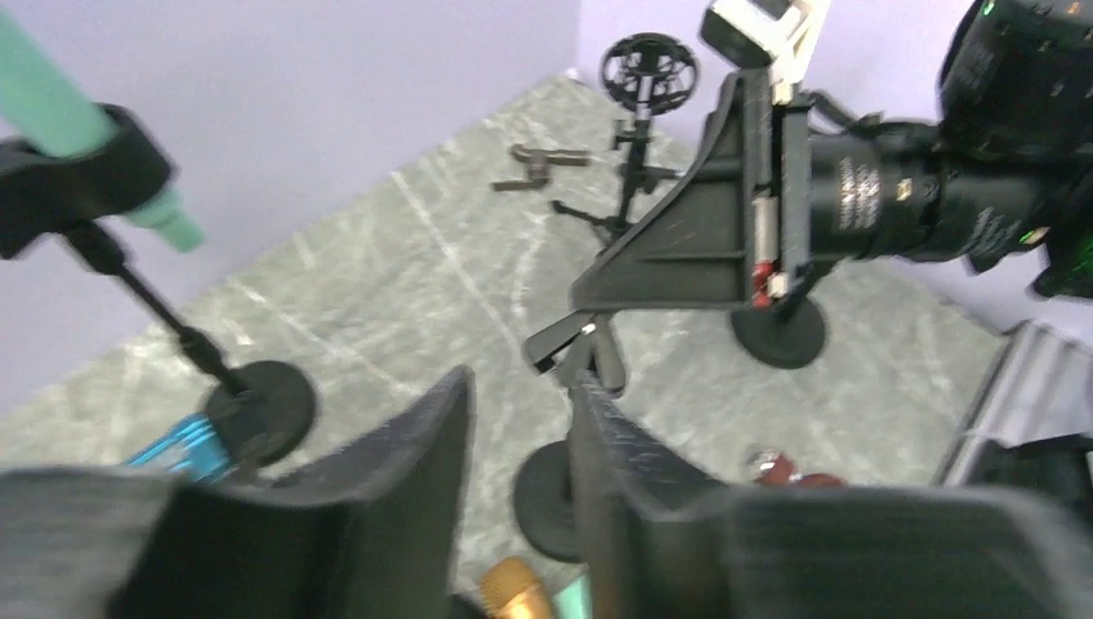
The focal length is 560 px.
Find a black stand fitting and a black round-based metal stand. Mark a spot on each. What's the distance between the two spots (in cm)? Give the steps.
Black stand fitting: pixel (58, 192), depth ≈ 28.0 cm
Black round-based metal stand: pixel (540, 490), depth ≈ 51.0 cm
Offset across the image ≈ 33.1 cm
Depth offset = 51.0 − 28.0 = 23.0 cm
Straight-line distance = √(offset across the image² + depth offset²) = √(33.1² + 23.0²) = 40.3 cm
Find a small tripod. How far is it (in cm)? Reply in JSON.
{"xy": [650, 65], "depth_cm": 54.5}
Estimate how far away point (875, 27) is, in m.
0.573
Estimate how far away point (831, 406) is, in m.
0.581
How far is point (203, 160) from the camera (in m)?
0.540
